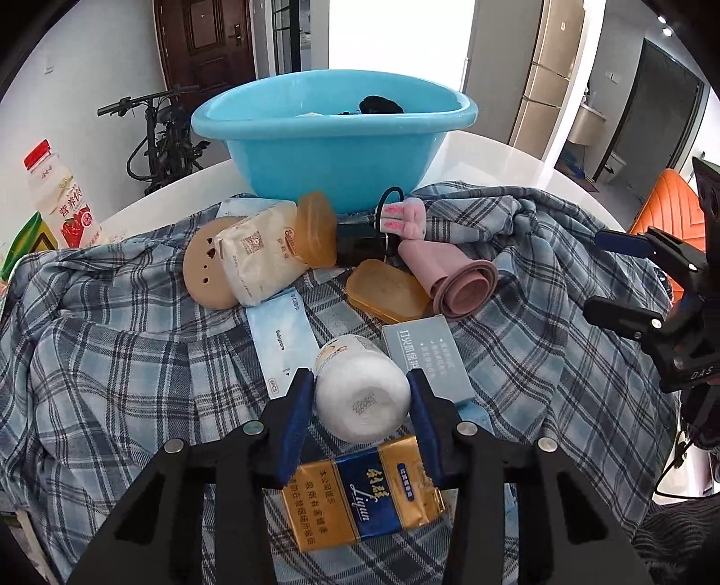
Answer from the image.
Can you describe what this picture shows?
A gripper reaches over a white table covered with a blue plaid cloth, where small household items such as packets, boxes and soap-like bars are spread in front of a large blue basin.
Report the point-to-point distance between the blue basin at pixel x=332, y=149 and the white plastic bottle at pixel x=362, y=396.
~16.9 centimeters
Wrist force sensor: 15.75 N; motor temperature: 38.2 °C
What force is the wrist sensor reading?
The wrist force sensor reads 15.75 N.
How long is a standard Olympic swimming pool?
A standard Olympic swimming pool is 50 metres long.
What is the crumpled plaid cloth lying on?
The plaid cloth is lying on a white table.
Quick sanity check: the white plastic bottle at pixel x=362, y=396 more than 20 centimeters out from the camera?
no
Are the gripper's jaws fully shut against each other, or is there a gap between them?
There is a gap between the jaws, so the gripper is partly open.
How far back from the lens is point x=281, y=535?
~12.1 centimeters
